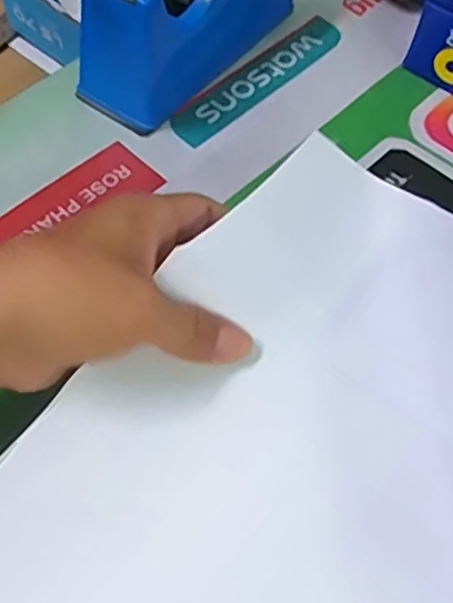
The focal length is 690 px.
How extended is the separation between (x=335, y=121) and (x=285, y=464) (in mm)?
224

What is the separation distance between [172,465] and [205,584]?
4.7 centimetres

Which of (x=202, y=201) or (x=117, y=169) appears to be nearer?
(x=202, y=201)

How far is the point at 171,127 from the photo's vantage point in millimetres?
410

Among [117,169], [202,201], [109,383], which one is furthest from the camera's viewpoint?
[117,169]

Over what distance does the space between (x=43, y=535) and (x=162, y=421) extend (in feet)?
0.206

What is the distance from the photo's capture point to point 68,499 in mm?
278

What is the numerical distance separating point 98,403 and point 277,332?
8.0 centimetres

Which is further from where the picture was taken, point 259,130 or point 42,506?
point 259,130

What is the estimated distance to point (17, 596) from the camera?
268 millimetres

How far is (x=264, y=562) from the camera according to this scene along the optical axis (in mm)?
283

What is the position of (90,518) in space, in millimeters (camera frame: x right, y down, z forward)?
(-54, 86, 279)

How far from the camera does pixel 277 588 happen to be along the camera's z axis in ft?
0.920

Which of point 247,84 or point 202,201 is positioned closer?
point 202,201

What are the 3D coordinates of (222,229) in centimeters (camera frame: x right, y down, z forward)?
(-0.2, -3.1, 29.9)

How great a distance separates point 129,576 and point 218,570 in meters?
0.035

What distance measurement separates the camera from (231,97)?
16.77 inches

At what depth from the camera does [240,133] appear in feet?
1.355

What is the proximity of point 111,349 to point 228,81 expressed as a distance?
9.37 inches

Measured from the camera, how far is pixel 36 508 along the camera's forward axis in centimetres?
27.4

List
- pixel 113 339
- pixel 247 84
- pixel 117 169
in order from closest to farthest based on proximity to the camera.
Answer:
pixel 113 339, pixel 117 169, pixel 247 84

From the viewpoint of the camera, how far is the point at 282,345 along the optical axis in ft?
0.972

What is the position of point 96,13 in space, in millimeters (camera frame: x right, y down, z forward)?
(-71, -156, 364)
